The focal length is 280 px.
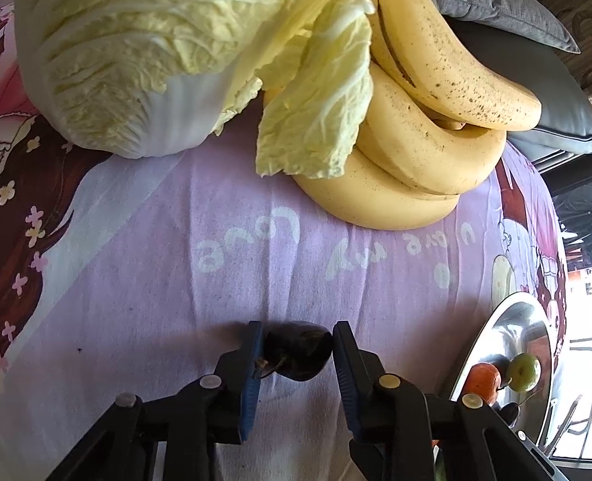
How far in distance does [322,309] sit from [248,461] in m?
0.089

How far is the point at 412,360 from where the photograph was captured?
152mm

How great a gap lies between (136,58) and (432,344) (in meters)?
0.204

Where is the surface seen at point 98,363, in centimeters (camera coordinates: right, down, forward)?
(-8.7, 5.3, 9.2)

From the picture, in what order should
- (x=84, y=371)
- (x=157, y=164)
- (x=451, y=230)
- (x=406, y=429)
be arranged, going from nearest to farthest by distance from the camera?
(x=406, y=429) → (x=84, y=371) → (x=157, y=164) → (x=451, y=230)

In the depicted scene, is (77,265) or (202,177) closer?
(77,265)

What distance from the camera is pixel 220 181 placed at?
132 millimetres

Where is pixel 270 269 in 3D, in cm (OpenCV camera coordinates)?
(-1.2, 1.4, 13.3)

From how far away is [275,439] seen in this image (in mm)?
113

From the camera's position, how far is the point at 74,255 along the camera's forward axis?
99mm

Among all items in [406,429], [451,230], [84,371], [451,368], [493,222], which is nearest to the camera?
[406,429]

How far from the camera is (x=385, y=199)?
0.473 ft

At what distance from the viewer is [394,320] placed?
0.155m

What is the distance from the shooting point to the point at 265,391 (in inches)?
4.64

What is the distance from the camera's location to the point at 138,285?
10.8 cm

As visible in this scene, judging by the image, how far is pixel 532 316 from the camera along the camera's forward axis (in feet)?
0.625

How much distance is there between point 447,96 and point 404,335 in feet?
0.439

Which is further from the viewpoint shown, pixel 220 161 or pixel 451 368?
pixel 451 368

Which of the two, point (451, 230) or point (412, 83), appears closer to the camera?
point (412, 83)

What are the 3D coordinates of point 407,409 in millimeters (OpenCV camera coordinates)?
(31, 46, 62)

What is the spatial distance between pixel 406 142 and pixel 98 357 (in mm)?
167

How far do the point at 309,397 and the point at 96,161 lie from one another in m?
0.163

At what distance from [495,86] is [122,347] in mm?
218
